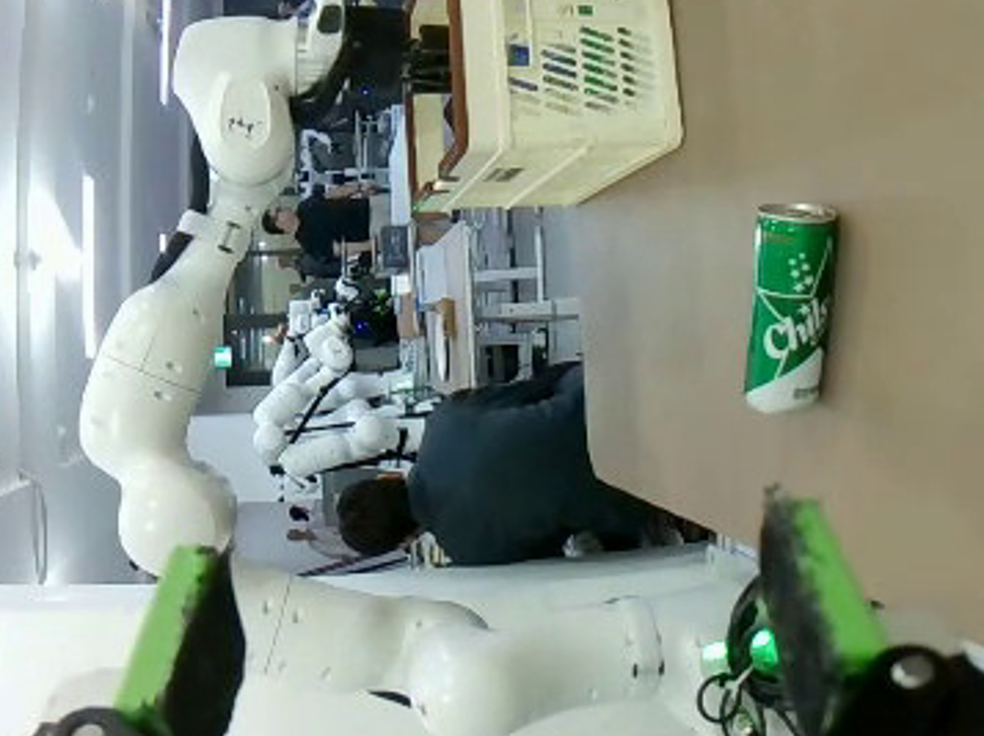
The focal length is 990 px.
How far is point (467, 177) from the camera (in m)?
0.961
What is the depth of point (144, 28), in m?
4.828
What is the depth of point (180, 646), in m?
0.115
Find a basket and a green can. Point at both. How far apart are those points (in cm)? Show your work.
Basket: pixel (569, 42), depth ~ 85.7 cm
Green can: pixel (795, 235), depth ~ 60.9 cm
Difference across the image ~ 21.8 cm
Depth difference = 85.7 - 60.9 = 24.8 cm
Straight-line distance = sqrt(difference across the image**2 + depth difference**2) = sqrt(21.8**2 + 24.8**2) = 33.0 cm
